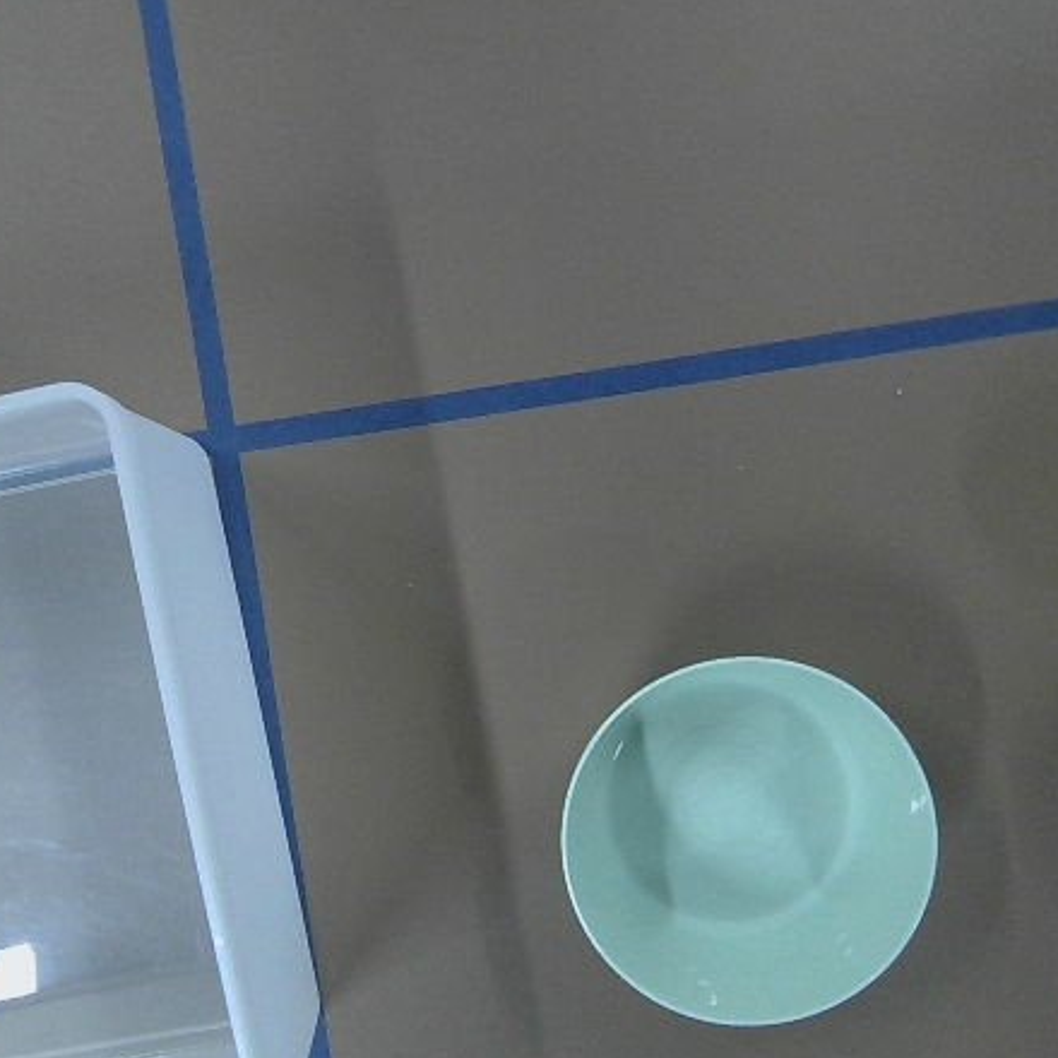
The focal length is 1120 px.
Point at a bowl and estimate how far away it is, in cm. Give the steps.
Location: (753, 823)
Opposite edges: (561, 841), (936, 841)
Size in pixels = 936 - 561 = 375 px
Real size ≈ 12.3 cm
Distance = focal length * real size / size in pixels = 1120 * 12.3 / 375 = 36.7 cm
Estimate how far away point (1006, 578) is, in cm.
39.8
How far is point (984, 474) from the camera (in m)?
0.40
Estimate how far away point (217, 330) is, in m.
0.40
